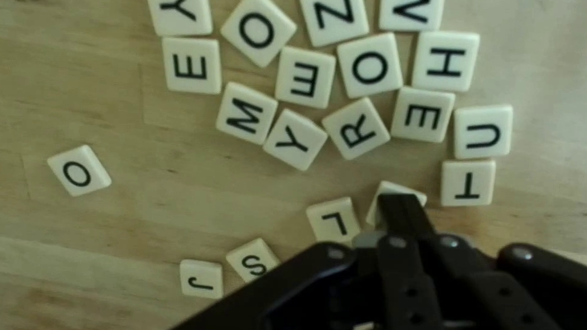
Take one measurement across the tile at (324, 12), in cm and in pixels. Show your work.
True size ≈ 1.9 cm
Edges: (304, 18), (363, 2)
Size in pixels = √((363 − 304)² + (18 − 2)²) = 61 px
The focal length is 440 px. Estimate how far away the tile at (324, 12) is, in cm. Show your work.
Distance = focal length × true size ÷ size in pixels = 440 × 1.9 ÷ 61 = 13.7 cm
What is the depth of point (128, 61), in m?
0.156
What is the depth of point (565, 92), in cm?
14.8
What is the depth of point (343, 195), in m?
0.176
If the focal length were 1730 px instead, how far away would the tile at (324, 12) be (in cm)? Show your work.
Distance = focal length × true size ÷ size in pixels = 1730 × 1.9 ÷ 61 = 53.9 cm
